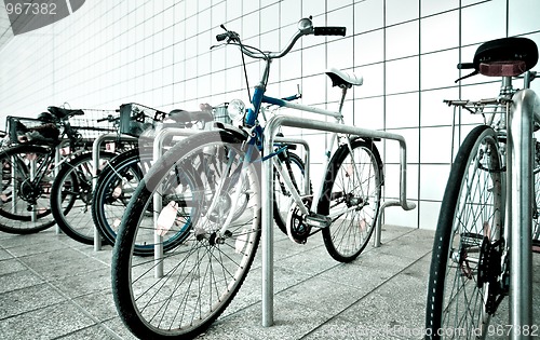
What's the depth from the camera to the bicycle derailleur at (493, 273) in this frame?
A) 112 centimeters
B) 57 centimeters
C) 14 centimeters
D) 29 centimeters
A
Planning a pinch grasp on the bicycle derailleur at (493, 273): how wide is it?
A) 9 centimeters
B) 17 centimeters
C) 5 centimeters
A
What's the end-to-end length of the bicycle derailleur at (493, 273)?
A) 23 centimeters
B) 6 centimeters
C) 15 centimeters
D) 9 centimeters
A
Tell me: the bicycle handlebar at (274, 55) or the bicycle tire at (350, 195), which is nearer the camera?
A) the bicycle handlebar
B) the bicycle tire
A
